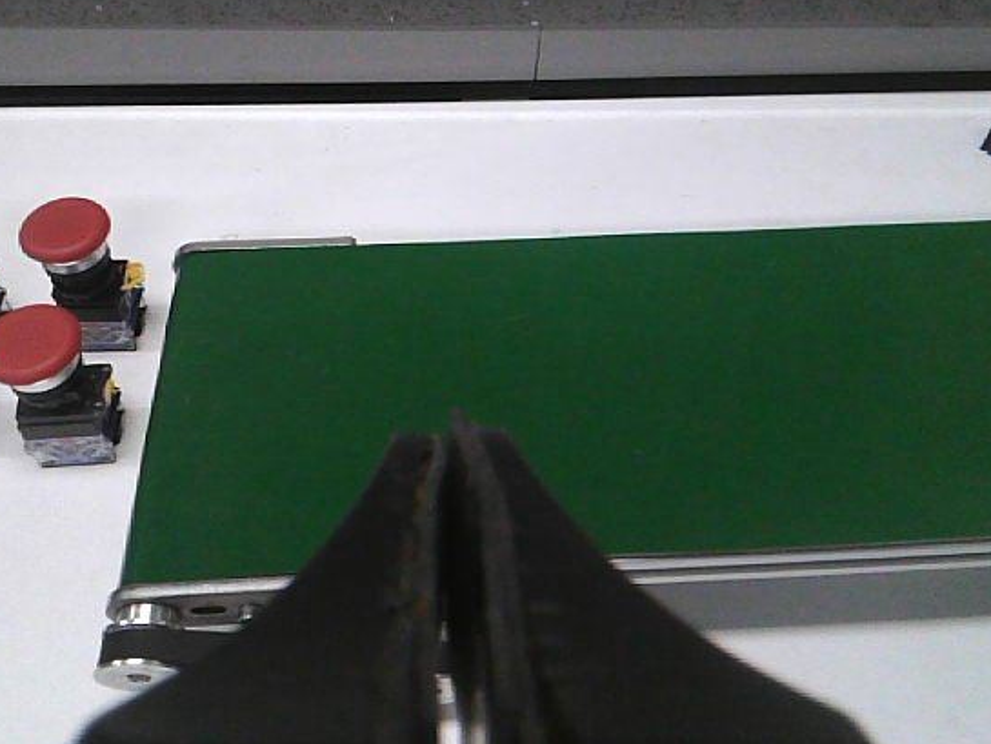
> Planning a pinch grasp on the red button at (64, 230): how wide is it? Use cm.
3.7 centimeters.
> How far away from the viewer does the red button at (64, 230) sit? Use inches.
15.4 inches.
